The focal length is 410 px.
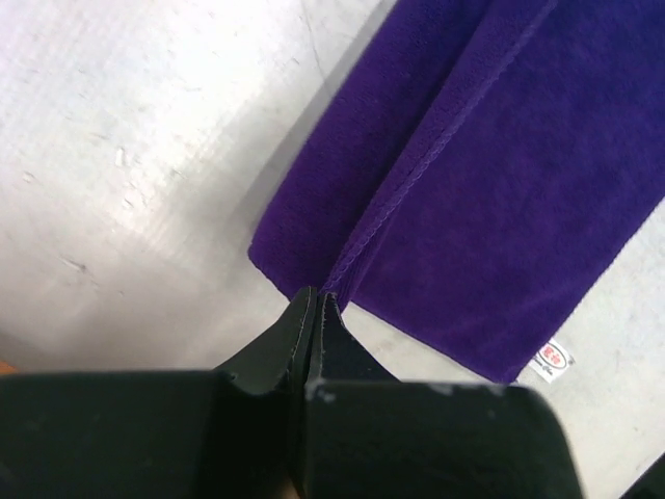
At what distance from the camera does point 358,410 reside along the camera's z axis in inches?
1.26

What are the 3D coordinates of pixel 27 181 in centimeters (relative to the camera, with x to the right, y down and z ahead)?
(-14.0, -3.4, 18.7)

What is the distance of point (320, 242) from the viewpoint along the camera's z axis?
20.7cm

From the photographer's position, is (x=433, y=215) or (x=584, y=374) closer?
(x=433, y=215)

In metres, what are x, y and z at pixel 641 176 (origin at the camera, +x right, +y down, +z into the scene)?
(0.180, -0.045, 0.233)

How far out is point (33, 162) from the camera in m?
0.18

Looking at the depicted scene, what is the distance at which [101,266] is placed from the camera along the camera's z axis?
8.00 inches

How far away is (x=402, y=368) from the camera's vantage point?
0.822 feet

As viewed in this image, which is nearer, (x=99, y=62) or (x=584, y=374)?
(x=99, y=62)

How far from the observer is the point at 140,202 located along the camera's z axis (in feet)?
0.65

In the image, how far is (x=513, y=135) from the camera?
21.5cm

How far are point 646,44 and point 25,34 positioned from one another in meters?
0.29

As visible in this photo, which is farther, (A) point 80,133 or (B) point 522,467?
(A) point 80,133

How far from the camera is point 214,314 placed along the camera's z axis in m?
0.22

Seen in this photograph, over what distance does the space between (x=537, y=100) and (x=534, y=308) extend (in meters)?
0.12

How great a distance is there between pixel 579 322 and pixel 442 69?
0.19 metres

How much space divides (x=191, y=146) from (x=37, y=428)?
0.597 ft
